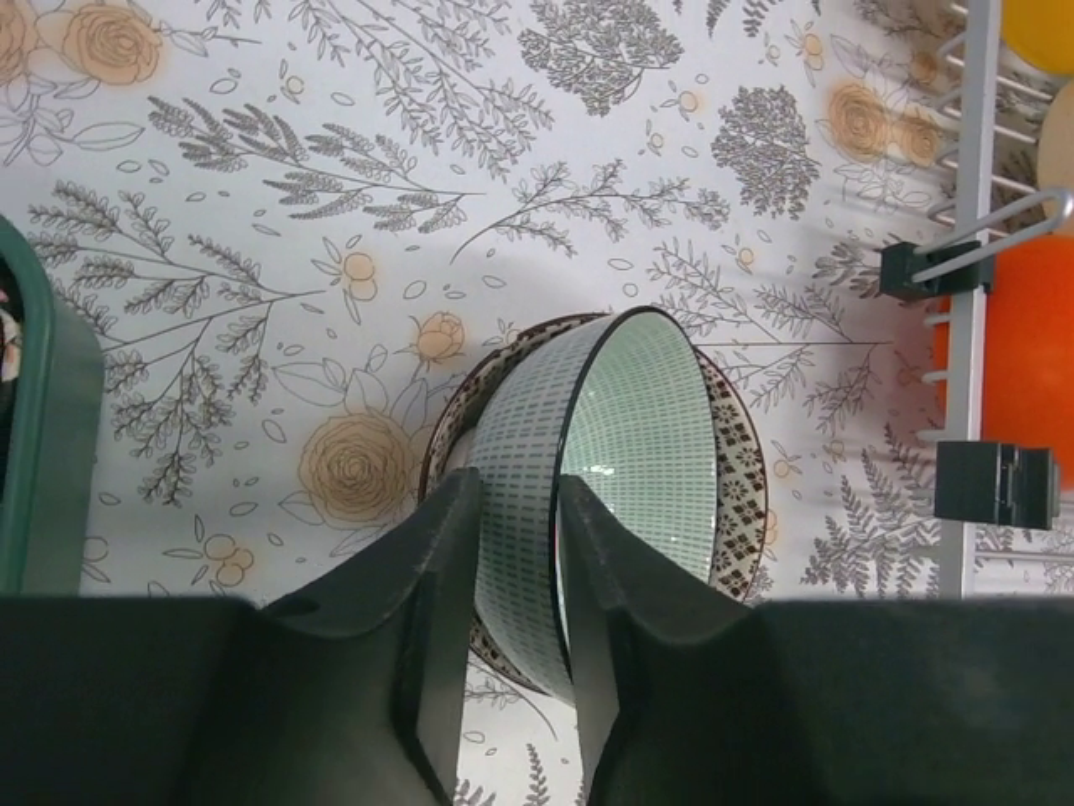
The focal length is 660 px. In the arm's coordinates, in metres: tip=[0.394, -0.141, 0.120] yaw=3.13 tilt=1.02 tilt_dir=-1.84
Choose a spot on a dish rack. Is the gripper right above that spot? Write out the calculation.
Dish rack: pixel (970, 217)
Where the gripper would land: (517, 488)
Offset right in the picture ≈ 0.195 m
Offset up in the picture ≈ 0.100 m
Picture right, in the arm's axes = (cos(yaw), sin(yaw)) = (cos(3.13), sin(3.13)) = (-1.000, 0.012)
Picture up, in the arm's axes = (-sin(yaw), cos(yaw)) = (-0.012, -1.000)
Move = offset right · picture right + offset up · picture up = 0.195 · (-1.000, 0.012) + 0.100 · (-0.012, -1.000) = (-0.196, -0.098) m
Goal = tip + move = (0.394, -0.141) + (-0.196, -0.098) = (0.198, -0.239) m
Length of the move = √((-0.196)² + (-0.098)²) = 0.219 m
Lined up (within 0.02 m)? 0.219 ≥ 0.02, so no
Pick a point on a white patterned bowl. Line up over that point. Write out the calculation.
White patterned bowl: pixel (606, 407)
Where the gripper would land: (517, 488)
Offset right in the picture ≈ 0.046 m
Offset up in the picture ≈ 0.024 m
Picture right, in the arm's axes = (cos(yaw), sin(yaw)) = (cos(3.13), sin(3.13)) = (-1.000, 0.012)
Picture up, in the arm's axes = (-sin(yaw), cos(yaw)) = (-0.012, -1.000)
Move = offset right · picture right + offset up · picture up = 0.046 · (-1.000, 0.012) + 0.024 · (-0.012, -1.000) = (-0.046, -0.023) m
Goal = tip + move = (0.394, -0.141) + (-0.046, -0.023) = (0.348, -0.164) m
Length of the move = √((-0.046)² + (-0.023)²) = 0.051 m
Lined up already (within 0.02 m)? 0.051 ≥ 0.02, so no
